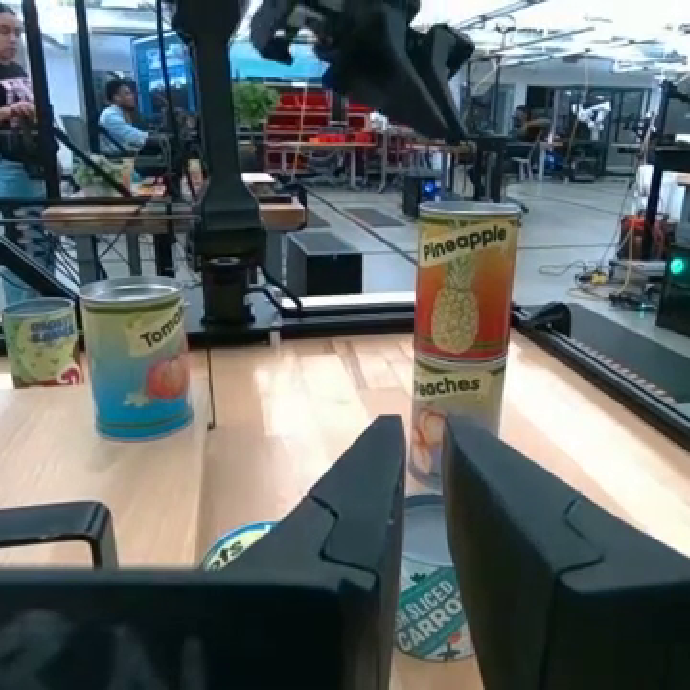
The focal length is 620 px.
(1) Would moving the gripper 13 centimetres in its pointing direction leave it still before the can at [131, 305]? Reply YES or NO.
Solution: YES
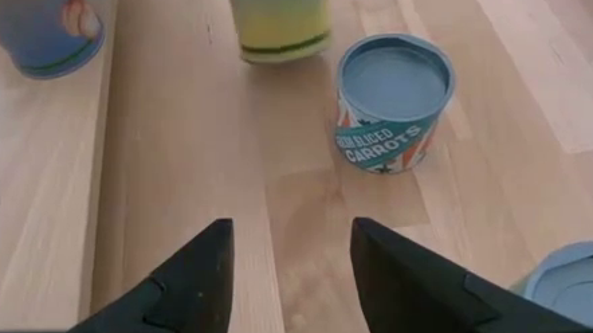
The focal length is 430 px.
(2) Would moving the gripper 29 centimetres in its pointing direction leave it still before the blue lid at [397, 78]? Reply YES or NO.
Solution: NO
